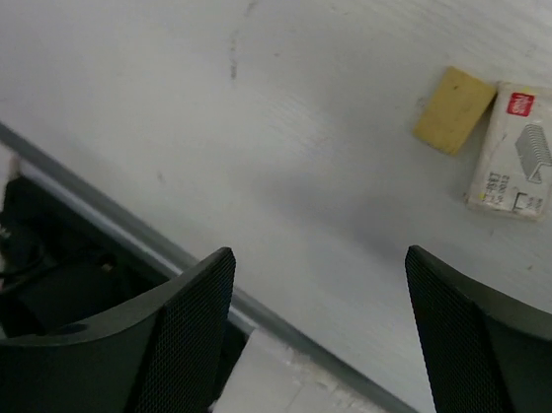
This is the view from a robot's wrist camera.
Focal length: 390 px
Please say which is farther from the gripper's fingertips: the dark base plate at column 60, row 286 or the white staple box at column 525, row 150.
the dark base plate

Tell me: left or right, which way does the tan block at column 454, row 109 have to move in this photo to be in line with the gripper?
left

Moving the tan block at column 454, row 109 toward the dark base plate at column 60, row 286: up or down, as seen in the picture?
down

